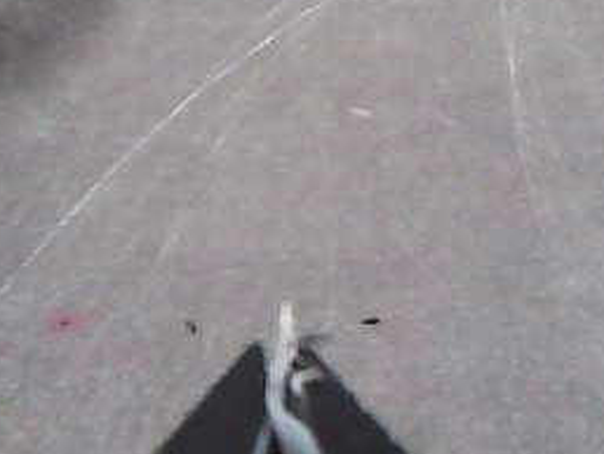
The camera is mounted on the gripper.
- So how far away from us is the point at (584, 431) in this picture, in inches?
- From the viewpoint of this photo, the point at (584, 431) is 11.2 in away.
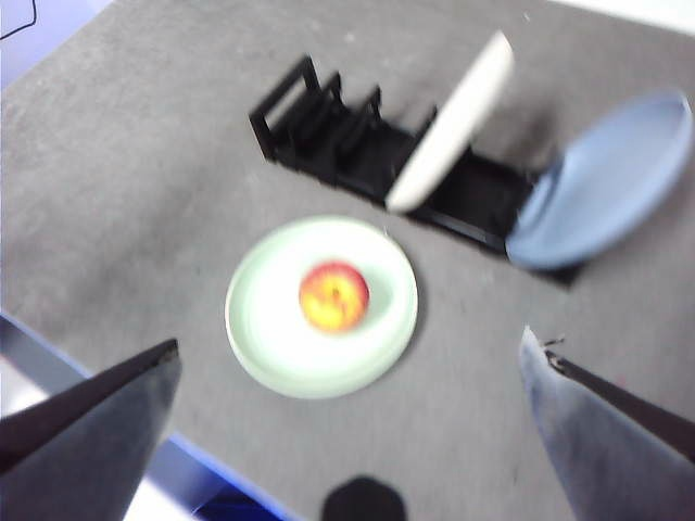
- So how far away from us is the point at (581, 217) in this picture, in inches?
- From the viewpoint of this photo, the point at (581, 217) is 18.0 in away.
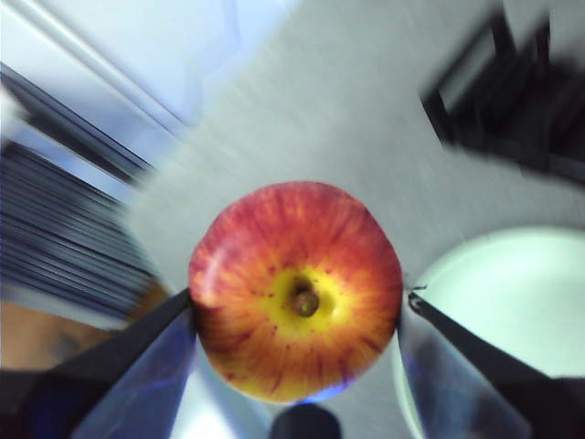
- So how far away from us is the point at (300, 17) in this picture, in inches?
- From the viewpoint of this photo, the point at (300, 17) is 28.4 in away.
